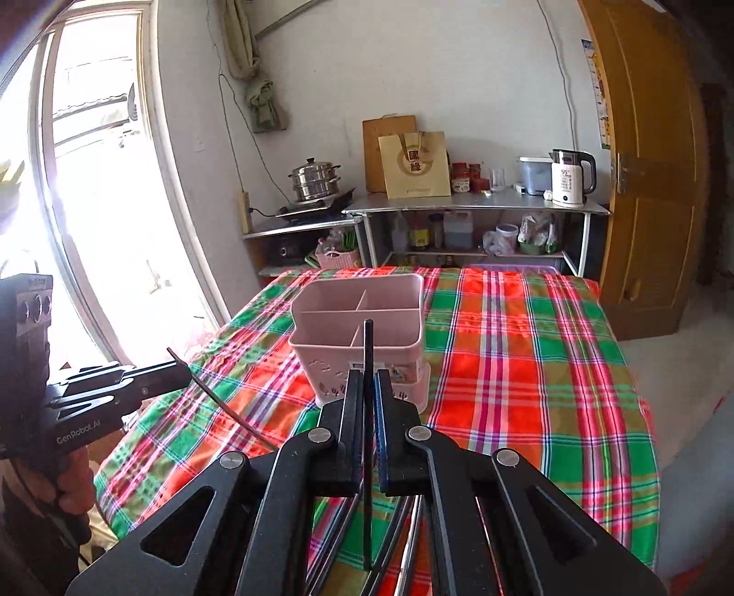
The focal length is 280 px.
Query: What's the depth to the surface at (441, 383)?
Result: Depth: 355 millimeters.
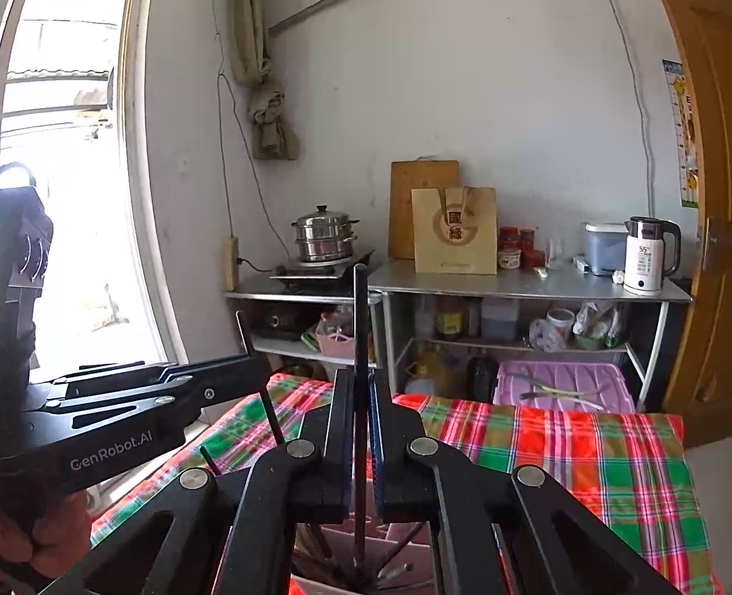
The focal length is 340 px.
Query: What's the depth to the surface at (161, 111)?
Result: Depth: 1033 millimeters.
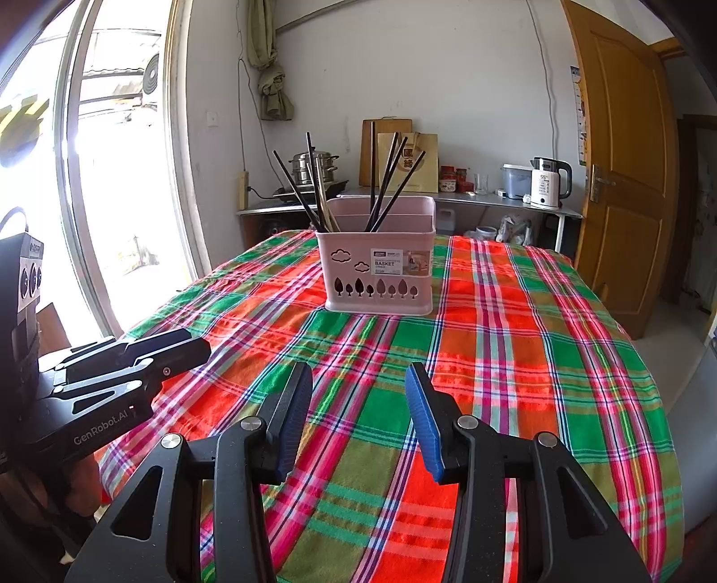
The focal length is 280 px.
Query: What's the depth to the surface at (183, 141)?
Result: Depth: 1043 millimeters.
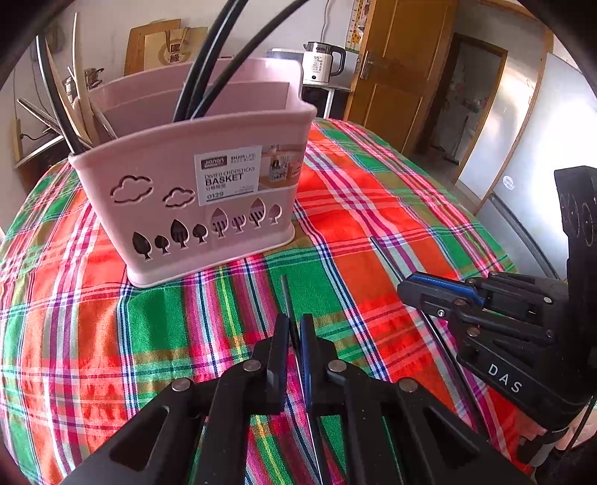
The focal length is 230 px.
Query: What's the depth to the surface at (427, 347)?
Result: Depth: 145 millimeters.
